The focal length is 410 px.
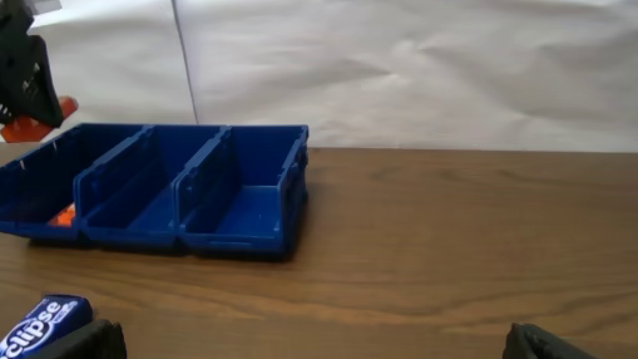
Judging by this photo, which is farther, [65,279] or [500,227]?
[500,227]

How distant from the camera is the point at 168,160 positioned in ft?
1.698

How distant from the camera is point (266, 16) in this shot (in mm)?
529

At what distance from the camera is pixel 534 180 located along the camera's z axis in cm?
52.0

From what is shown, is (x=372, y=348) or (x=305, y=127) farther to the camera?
(x=305, y=127)

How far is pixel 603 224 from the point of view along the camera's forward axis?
432 mm

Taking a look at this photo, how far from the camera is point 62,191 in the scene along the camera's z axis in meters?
0.467

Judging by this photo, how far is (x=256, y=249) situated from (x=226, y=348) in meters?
0.097

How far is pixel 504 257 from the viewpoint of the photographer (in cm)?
38.7

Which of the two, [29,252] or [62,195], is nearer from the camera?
[29,252]

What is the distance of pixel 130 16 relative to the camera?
0.557 meters

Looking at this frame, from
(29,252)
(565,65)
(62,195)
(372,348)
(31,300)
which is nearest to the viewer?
(372,348)

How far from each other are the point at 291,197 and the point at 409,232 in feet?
0.427

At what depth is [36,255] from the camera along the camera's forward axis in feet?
1.358

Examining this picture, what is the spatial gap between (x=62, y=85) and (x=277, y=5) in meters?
0.362

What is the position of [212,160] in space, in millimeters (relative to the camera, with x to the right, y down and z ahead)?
(-109, -19, 421)

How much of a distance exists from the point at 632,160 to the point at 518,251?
0.988ft

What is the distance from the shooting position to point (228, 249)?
1.247 feet

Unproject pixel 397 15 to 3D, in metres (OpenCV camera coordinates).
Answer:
(0.096, -0.199, 0.509)

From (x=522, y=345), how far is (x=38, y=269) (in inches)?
17.41

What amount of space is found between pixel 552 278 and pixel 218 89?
0.466 meters

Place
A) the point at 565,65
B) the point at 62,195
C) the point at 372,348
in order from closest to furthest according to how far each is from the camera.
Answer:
the point at 372,348 < the point at 62,195 < the point at 565,65

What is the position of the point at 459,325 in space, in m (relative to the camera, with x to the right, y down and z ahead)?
(0.110, 0.114, 0.315)
